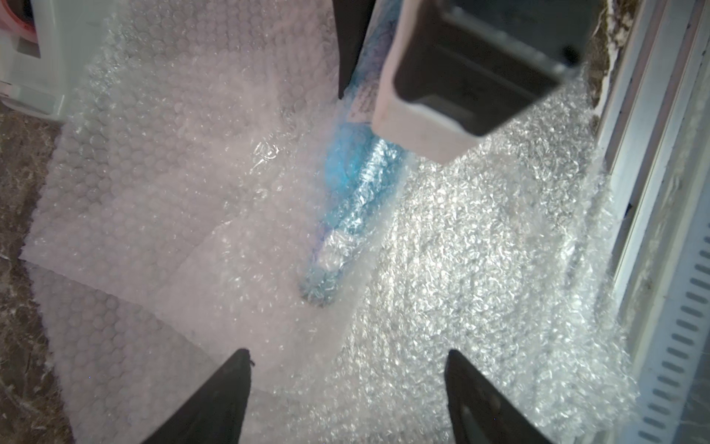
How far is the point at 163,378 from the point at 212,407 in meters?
0.195

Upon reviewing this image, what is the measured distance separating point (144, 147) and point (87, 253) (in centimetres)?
9.5

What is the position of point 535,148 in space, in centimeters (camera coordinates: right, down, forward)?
(15.3, -5.5, 20.2)

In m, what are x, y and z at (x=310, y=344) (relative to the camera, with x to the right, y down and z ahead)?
(-0.030, 0.093, 0.203)

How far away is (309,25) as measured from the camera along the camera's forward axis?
207 mm

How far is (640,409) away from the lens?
0.642 feet

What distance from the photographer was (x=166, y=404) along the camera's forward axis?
20.5cm

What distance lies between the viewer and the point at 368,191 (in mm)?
157

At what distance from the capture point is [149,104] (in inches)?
8.17

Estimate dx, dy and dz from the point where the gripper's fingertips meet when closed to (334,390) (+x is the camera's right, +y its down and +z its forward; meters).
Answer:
(-0.010, 0.078, 0.107)

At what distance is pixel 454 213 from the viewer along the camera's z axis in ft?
0.663

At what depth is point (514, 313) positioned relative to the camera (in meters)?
0.200

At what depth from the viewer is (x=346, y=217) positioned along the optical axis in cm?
15.9

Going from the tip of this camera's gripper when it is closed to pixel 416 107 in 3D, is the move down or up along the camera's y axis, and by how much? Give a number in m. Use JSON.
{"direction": "up", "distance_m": 0.077}

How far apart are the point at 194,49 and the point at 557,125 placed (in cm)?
30.6

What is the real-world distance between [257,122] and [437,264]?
7.25 inches

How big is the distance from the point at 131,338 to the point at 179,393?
5.9cm

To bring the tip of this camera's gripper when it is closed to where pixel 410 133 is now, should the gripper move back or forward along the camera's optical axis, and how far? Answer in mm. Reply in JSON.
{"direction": "back", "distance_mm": 24}

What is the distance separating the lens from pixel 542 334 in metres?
0.199

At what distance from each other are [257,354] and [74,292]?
16.1 cm

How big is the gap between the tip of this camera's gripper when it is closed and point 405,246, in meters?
0.121

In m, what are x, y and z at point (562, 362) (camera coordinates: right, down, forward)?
(0.173, 0.106, 0.198)
